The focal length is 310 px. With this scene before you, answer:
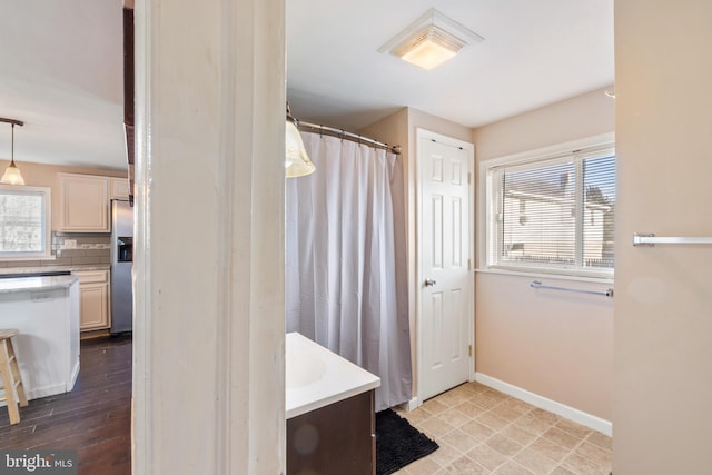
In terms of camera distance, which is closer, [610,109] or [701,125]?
[701,125]

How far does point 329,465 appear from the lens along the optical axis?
3.38ft

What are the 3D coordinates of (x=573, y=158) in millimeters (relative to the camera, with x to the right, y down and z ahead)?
(1586, -576, 2287)

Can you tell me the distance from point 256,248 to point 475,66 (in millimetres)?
1978

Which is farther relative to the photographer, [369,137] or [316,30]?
[369,137]

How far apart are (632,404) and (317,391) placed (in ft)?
3.62

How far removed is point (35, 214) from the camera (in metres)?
3.96

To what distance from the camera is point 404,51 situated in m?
1.66

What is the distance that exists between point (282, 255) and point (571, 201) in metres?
2.56

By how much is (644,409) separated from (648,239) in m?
0.58

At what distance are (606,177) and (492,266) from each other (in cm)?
105

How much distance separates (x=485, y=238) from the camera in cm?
279

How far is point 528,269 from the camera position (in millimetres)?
2531

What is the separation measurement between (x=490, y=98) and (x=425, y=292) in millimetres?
1516

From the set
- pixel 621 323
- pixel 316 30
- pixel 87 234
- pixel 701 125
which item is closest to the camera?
pixel 701 125

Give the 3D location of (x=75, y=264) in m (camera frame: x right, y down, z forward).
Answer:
(-3.74, 0.36, 4.18)

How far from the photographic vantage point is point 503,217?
2.73 metres

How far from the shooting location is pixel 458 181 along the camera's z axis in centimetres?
274

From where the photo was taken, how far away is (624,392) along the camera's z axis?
112 cm

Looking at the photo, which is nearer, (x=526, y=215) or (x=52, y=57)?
(x=52, y=57)

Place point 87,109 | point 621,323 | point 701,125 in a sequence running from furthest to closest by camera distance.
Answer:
point 87,109 > point 621,323 > point 701,125

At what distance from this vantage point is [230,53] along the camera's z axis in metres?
0.35

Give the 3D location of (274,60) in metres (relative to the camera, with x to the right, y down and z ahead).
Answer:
(-0.10, -0.22, 0.38)
